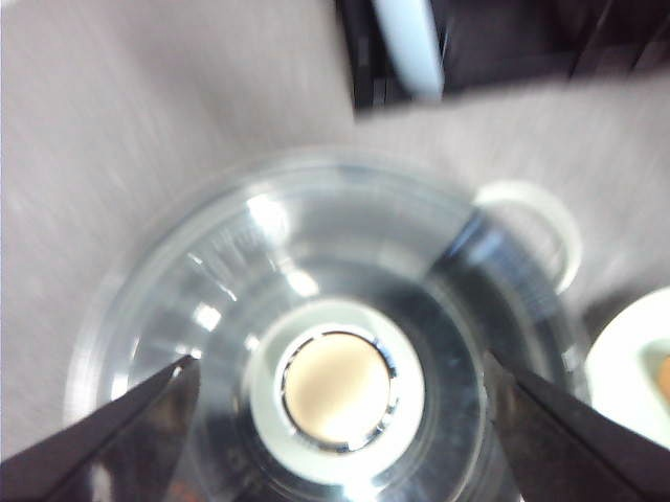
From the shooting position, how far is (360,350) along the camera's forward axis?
17.5 centimetres

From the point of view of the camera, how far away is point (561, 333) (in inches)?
9.47

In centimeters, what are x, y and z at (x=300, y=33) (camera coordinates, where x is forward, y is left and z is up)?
(45.2, 4.5, 20.5)

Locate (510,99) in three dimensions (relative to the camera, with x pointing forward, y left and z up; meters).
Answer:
(0.435, -0.147, 0.137)

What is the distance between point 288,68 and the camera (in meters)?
0.44

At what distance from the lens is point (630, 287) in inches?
15.19

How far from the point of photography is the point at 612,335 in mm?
372

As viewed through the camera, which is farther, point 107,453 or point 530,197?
point 530,197

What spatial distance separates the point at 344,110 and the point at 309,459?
1.051 feet

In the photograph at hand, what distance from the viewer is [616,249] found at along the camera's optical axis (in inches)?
15.56

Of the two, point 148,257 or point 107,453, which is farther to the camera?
point 148,257

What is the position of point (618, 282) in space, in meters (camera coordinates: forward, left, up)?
(0.387, -0.218, -0.026)

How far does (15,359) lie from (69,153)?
0.18 m

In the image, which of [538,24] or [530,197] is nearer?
[530,197]

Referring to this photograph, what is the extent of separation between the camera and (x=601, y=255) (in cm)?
39.3

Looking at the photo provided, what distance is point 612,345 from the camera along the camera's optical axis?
1.218ft

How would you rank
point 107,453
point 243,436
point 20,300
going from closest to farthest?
point 107,453 < point 243,436 < point 20,300

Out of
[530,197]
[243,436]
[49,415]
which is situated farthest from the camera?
[49,415]

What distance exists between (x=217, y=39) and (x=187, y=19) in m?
0.04

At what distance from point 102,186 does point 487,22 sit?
380mm

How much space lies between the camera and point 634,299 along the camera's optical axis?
0.38 m

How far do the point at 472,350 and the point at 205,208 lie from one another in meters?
0.20

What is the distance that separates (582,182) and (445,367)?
8.36 inches
